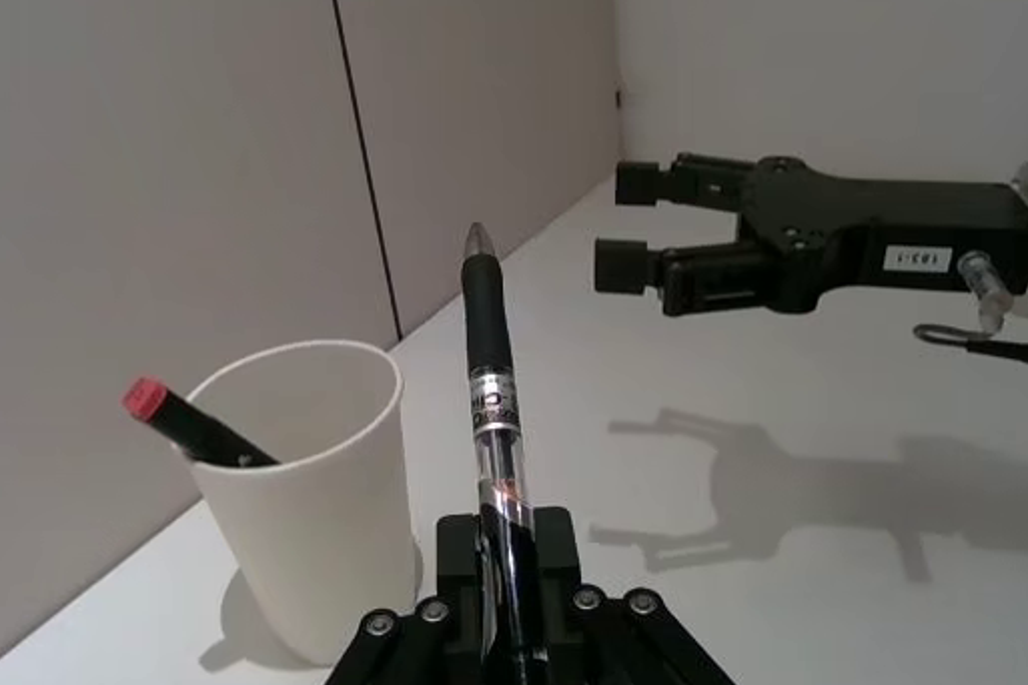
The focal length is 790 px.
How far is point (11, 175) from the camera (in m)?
0.332
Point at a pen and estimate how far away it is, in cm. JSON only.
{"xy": [514, 611], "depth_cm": 15.1}
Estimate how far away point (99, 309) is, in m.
0.374
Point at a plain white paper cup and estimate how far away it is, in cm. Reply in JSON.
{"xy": [317, 527], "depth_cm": 28.8}
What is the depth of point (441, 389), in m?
0.512
